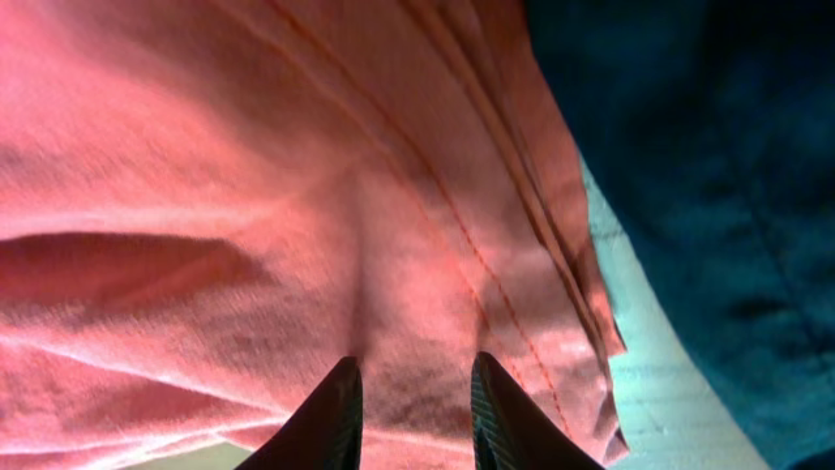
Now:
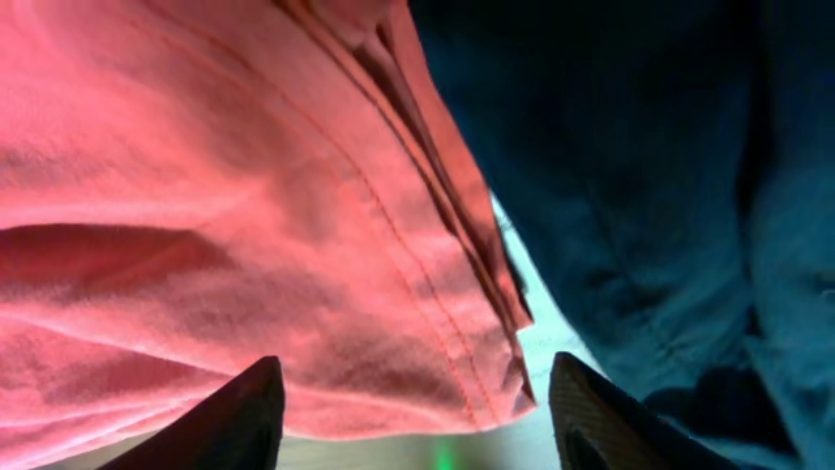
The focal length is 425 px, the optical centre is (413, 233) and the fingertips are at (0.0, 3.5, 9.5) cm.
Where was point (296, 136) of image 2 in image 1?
[354, 123]
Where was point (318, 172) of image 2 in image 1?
[378, 169]
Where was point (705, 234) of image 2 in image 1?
out of view
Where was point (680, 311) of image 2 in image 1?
out of view
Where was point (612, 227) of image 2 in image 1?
[784, 242]
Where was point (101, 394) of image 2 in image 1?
[123, 424]
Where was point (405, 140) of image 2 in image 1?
[491, 128]
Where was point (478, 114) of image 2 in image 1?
[593, 89]
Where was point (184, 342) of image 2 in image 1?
[215, 372]
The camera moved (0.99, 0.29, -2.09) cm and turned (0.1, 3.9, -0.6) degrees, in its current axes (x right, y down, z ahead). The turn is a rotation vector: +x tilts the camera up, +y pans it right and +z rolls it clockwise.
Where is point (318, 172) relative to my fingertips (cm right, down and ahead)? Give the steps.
In image 1: (378, 169)
Lens distortion: small
With the camera's turn undone = (378, 169) rotated by (-0.1, -3.9, 0.6) degrees = (349, 169)
Parallax in x = 349 - 318 = 31 px
Pixels from centre = 349 - 413 = -64 px
Depth = (focal length · move right - pixels from centre · move ahead) / parallax = (425 · 0.99 - (-64) · (-2.09)) / 31 = (420.75 - 133.76) / 31 = 286.99 / 31 = 9.3 cm
Right of the camera = (x - centre x) · depth / focal length = (318 - 413) · 9.3 / 425 = -2.1 cm
Down from the camera = (y - centre y) · depth / focal length = (172 - 233) · 9.3 / 425 = -1.3 cm
Offset = (right, down, depth) - fingertips = (-2.1, -1.3, 9.3) - (0.0, 3.5, 9.5) = (-2.1, -4.8, -0.2) cm
If I closed now, would that point be between the fingertips? no
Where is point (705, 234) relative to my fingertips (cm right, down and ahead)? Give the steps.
In image 1: out of view, so can't triangulate
Depth ≈ 7.7 cm
Right of the camera = (x - centre x) · depth / focal length = (705 - 413) · 7.7 / 425 = 5.3 cm
Down from the camera = (y - centre y) · depth / focal length = (234 - 233) · 7.7 / 425 = 0.0 cm
Offset = (right, down, depth) - fingertips = (5.3, 0.0, 7.7) - (0.0, 3.5, 9.5) = (5.3, -3.5, -1.8) cm
If I closed now, would that point be between the fingertips? no
